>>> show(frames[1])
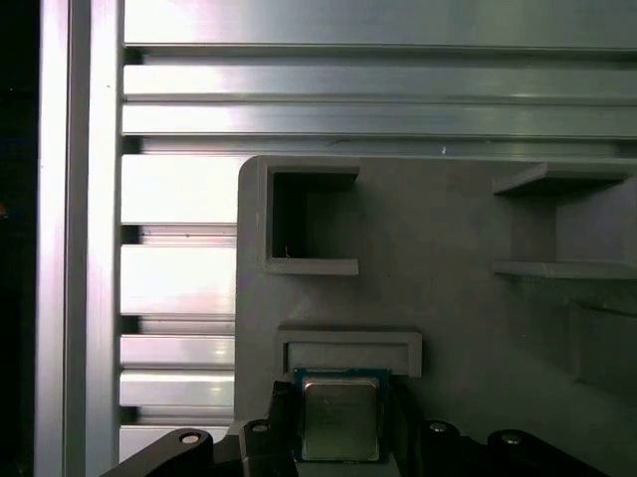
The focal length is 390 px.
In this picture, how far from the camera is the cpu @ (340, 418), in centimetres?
Around 14.3 cm.
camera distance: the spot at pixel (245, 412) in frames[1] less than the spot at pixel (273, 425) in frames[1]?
No.
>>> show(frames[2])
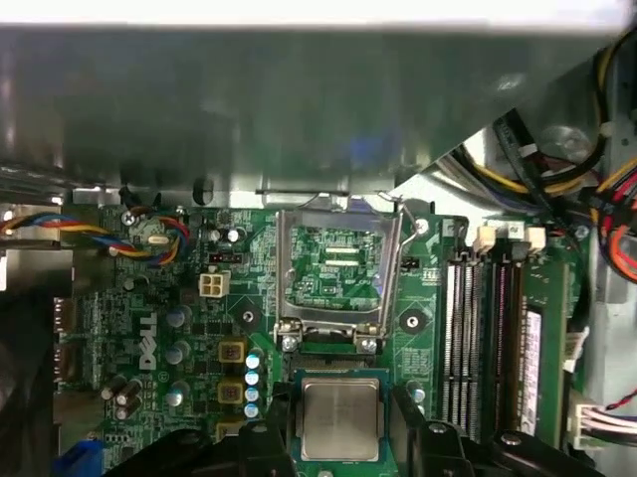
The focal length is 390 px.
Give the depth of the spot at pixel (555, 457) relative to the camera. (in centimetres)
Around 9.8 cm.
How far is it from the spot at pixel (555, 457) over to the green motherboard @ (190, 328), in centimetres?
Around 14.7 cm.
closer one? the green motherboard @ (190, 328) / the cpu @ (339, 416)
The cpu.
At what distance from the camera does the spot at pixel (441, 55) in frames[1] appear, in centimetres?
Around 17.6 cm.
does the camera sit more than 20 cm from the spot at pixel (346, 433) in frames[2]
No.
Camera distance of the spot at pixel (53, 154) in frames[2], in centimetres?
Around 10.8 cm.
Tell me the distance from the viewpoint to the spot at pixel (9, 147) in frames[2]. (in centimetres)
Around 10.0 cm.
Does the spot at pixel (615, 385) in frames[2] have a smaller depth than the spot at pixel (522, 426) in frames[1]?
No.
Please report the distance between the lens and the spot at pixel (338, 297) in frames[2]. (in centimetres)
Around 18.1 cm.
